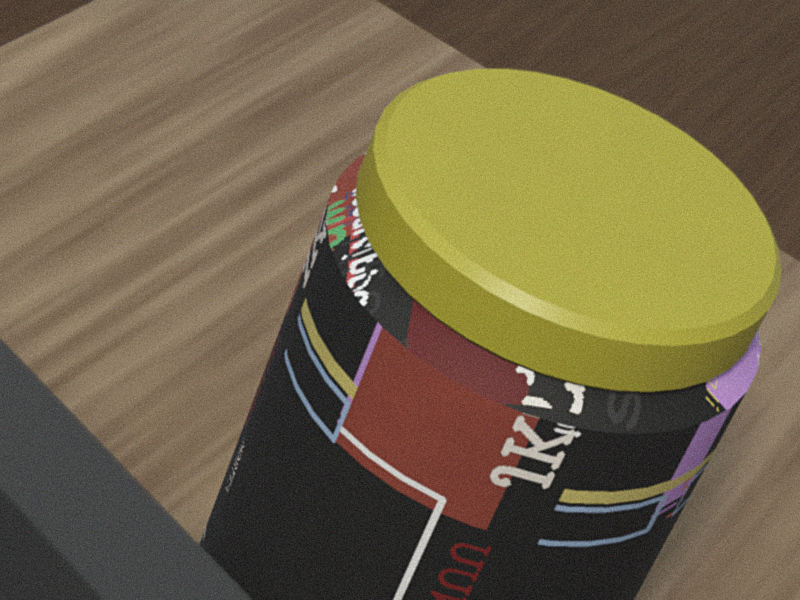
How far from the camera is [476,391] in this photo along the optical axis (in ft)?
1.364

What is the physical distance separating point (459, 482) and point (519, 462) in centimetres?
1.2

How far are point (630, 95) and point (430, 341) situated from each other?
1.816 metres

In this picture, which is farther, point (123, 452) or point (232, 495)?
point (123, 452)

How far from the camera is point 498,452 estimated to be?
42.1 cm

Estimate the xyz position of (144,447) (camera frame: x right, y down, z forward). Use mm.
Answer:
(-62, 36, 576)

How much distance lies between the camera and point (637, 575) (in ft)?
1.513

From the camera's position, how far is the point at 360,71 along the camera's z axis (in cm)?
74.1

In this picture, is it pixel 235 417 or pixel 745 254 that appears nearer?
pixel 745 254

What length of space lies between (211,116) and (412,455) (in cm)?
28.6

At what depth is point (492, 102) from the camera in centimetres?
45.4

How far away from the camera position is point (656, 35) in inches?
91.29

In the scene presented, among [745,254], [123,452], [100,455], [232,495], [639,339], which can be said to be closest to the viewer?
[100,455]

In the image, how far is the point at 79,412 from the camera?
1.897 feet

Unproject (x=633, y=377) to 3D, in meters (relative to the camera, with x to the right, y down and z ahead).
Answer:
(0.041, 0.014, 0.416)

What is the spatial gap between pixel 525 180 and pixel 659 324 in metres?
0.041

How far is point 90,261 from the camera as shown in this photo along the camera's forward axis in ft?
2.050

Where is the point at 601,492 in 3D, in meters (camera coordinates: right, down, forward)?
(0.037, 0.035, 0.430)

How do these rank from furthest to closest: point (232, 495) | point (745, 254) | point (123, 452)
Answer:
point (123, 452)
point (232, 495)
point (745, 254)

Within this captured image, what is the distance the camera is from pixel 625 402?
421mm

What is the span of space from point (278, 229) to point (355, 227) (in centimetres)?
22.8

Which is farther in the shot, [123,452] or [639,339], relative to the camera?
[123,452]

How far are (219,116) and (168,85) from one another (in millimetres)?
19
